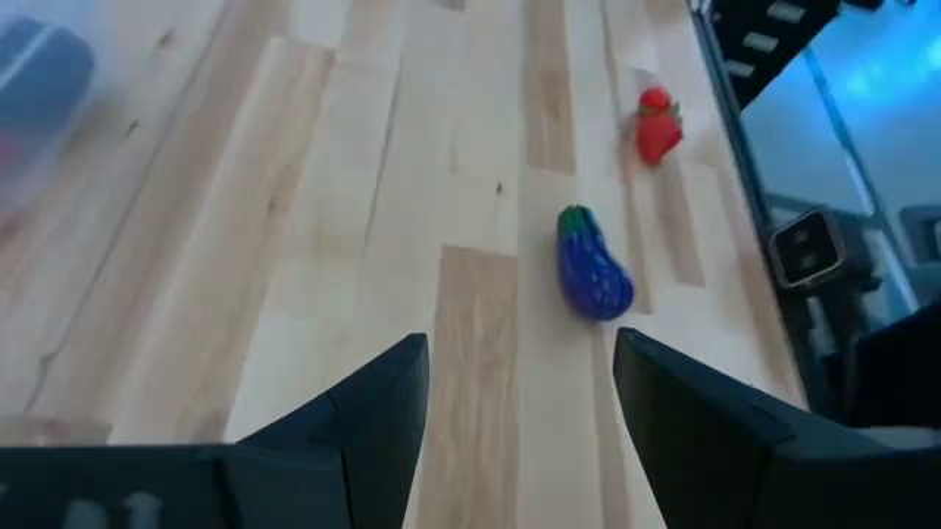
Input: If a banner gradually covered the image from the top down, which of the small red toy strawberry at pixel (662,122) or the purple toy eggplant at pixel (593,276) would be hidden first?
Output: the small red toy strawberry
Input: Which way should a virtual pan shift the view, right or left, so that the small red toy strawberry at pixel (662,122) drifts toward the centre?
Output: right
